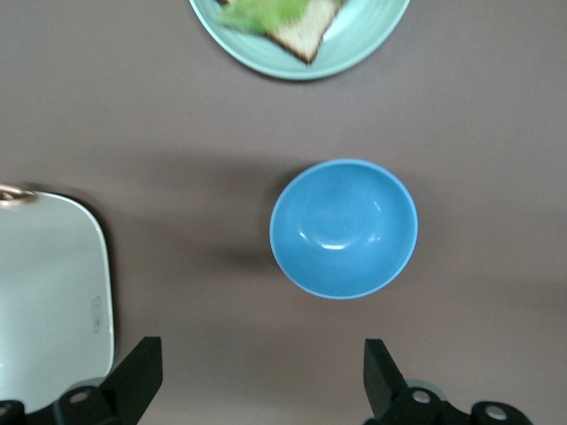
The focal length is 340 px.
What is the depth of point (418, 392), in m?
0.105
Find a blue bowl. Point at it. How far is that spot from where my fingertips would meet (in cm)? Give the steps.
Where the fingertips would meet: at (264, 346), depth ~ 16.4 cm
Blue bowl: at (343, 225), depth ~ 35.8 cm
Forward = object depth - fingertip depth = 35.8 - 16.4 = 19.4 cm
Right of the fingertips ~ 7.0 cm
Down from the fingertips ~ -5.3 cm
Straight-line distance = sqrt(forward**2 + right**2 + down**2) = sqrt(19.4**2 + 7.0**2 + (-5.3)**2) = 21.3 cm
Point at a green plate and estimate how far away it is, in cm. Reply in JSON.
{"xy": [365, 22], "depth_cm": 30.4}
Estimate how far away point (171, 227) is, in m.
0.367
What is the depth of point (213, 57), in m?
0.318
